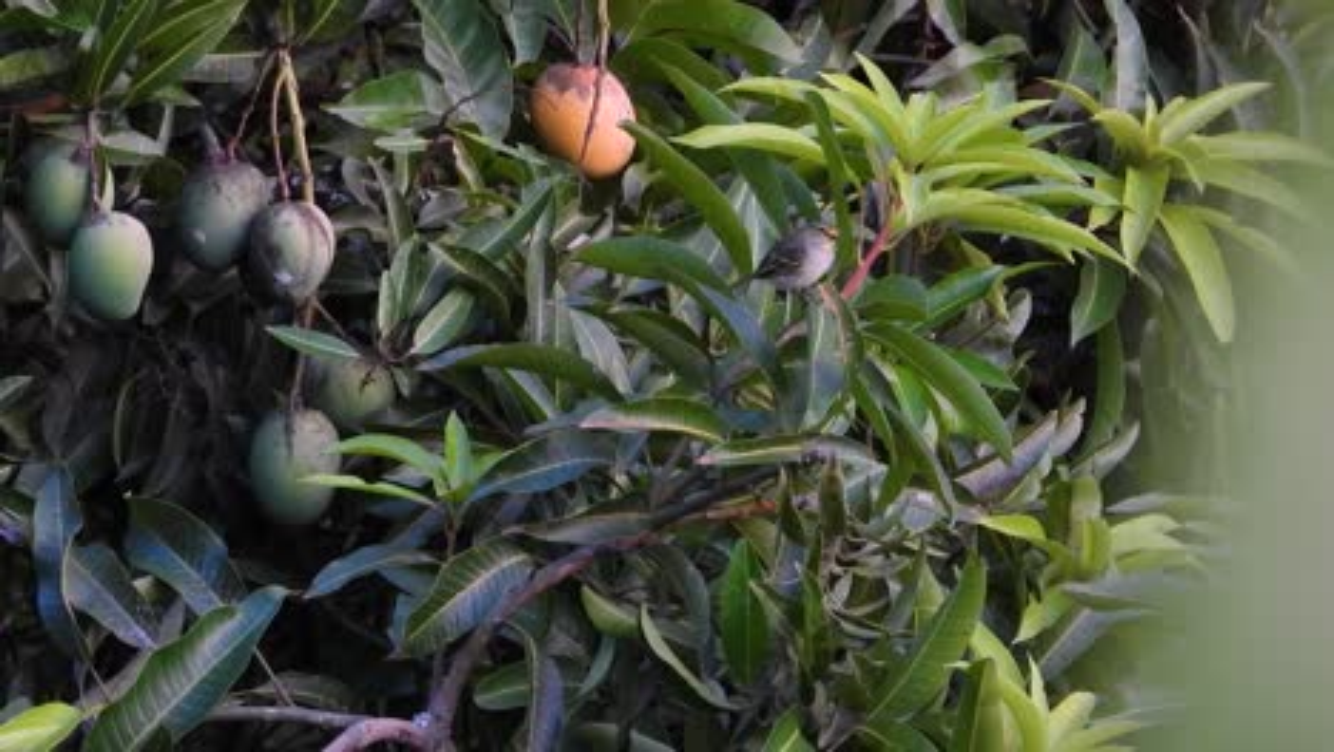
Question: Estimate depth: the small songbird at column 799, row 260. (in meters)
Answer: It's 2.310 meters away.

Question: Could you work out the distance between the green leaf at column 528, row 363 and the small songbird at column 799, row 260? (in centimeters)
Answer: Best guess: 25.1 centimeters.

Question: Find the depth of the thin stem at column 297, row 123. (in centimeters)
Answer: About 249.6 centimeters from the camera.

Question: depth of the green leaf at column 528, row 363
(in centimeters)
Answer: Depth: 239.2 centimeters.

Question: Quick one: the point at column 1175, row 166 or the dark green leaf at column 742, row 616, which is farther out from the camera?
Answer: The point at column 1175, row 166, by depth.

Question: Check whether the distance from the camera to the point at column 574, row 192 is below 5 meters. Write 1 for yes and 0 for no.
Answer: 1

